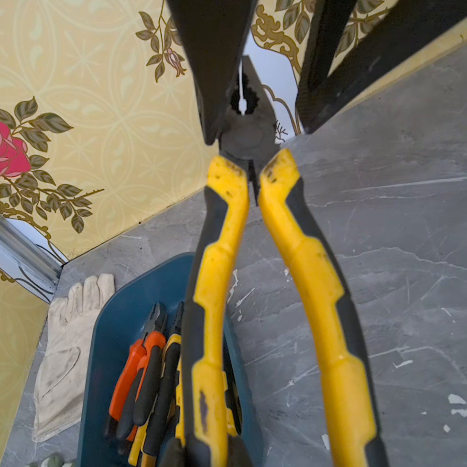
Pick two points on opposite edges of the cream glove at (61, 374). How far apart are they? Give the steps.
Real size ≈ 24.9 cm
Endpoints: (44, 440), (87, 278)
Apparent size = √((87 − 44)² + (440 − 278)²) = 168 px
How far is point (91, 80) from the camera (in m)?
0.496
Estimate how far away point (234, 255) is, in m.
0.092
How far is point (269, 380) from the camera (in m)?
0.309
